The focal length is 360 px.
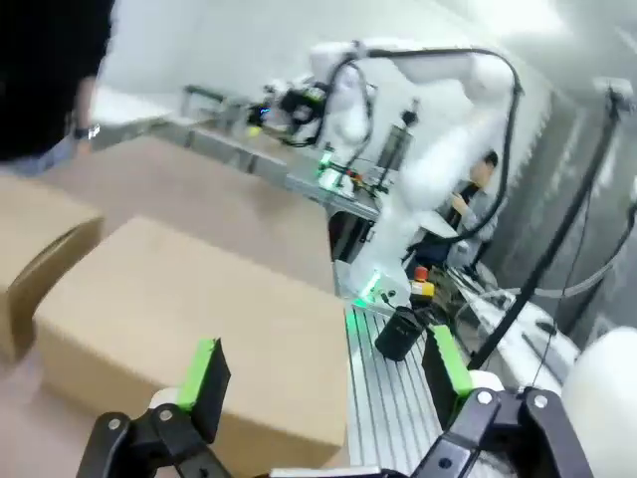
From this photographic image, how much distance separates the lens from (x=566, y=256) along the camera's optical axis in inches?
101.54

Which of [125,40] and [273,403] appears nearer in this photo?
[273,403]

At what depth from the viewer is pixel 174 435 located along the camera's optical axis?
80 millimetres

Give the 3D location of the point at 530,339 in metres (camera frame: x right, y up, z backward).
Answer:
(0.653, -0.291, -0.951)

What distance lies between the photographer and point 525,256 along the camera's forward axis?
10.620ft

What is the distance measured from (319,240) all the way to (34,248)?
61.1cm

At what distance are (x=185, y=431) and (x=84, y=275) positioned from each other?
9.06 inches

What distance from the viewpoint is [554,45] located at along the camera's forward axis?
2238 millimetres

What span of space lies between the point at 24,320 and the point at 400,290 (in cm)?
86.1

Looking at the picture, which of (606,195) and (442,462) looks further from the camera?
(606,195)

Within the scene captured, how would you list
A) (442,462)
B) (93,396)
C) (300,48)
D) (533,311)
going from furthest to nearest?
(300,48) > (533,311) > (93,396) > (442,462)

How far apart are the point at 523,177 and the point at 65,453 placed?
4139mm

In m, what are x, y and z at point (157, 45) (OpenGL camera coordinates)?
(-1.602, 1.980, -2.959)

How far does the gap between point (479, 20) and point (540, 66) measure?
79.7 cm

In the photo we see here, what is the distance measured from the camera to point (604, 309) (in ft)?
6.559

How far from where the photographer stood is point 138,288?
0.270m

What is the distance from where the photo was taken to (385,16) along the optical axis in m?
2.880

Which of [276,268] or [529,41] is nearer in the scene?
[276,268]

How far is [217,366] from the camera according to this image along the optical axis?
123 mm

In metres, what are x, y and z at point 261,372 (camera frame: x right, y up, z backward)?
(-0.043, -0.096, -0.255)

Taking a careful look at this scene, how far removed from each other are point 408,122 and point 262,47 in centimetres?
187.7

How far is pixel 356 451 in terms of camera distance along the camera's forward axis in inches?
19.49

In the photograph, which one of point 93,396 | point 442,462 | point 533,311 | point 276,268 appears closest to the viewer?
point 442,462
